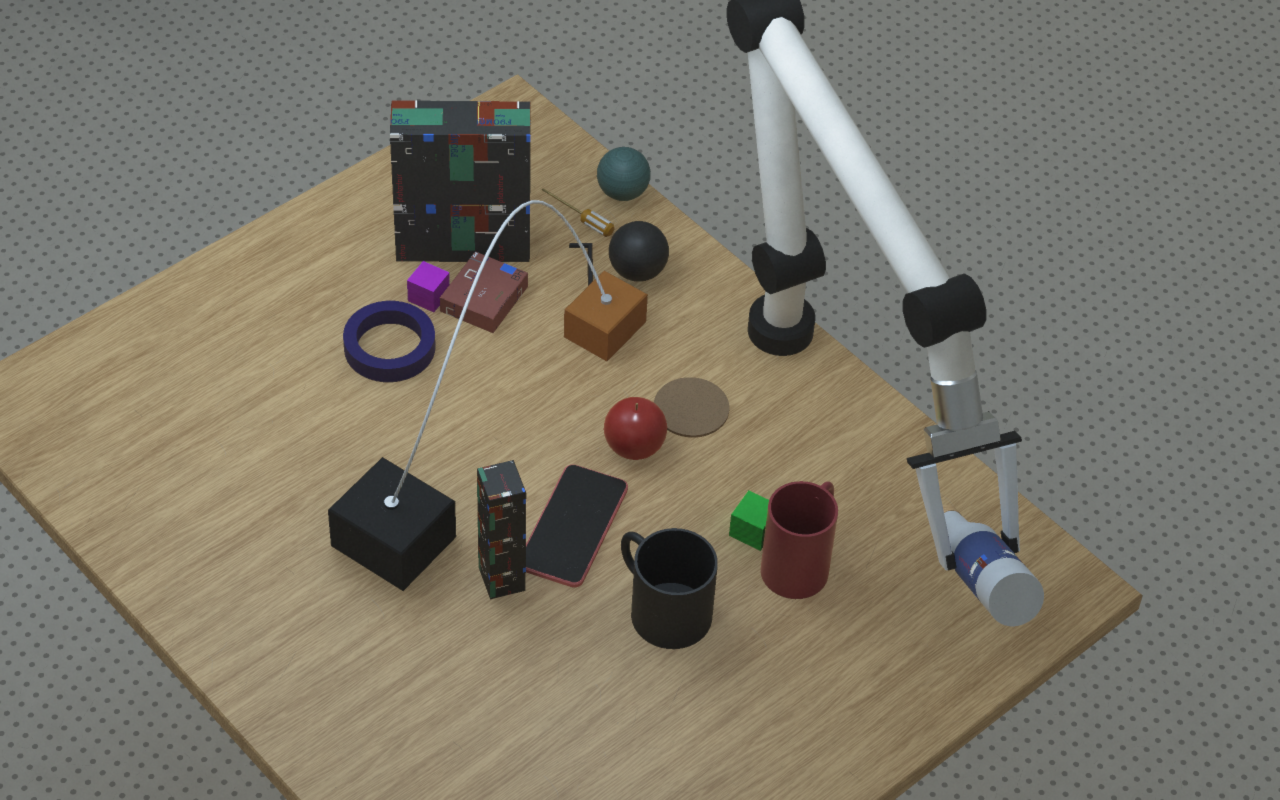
Prompt: How long would a straight line from the bottle near (993, 571) to the box near (501, 529) be in meters? A rough figure will do. Return JSON.
Response: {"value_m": 0.5}

Prompt: Is the ball near (623, 173) out past 6 m from the camera? Return JSON.
Response: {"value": false}

Prompt: Would the box near (501, 529) be more than 2 m from the camera in this shot? Return JSON.
Response: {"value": true}

Prompt: Camera-wise, the spot at (562, 82) or the spot at (790, 509), which is closer? Return JSON.
Response: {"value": "spot at (790, 509)"}

Prompt: Is the bottle near (993, 571) or is the spot at (178, 251) the farther one from the camera? Return JSON.
Response: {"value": "spot at (178, 251)"}

Prompt: Can you measure the spot at (790, 509) to the ball near (623, 173) in meters? A rough figure will do. Return JSON.
Response: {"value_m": 0.6}

Prompt: I'd like the distance from the camera to the mug near (671, 586). In meters, please. A rough figure will do. Return JSON.
Response: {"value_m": 2.8}

Prompt: Which one is less deep in the scene, the spot at (303, 87) or the spot at (475, 107)? Return JSON.
Response: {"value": "spot at (475, 107)"}

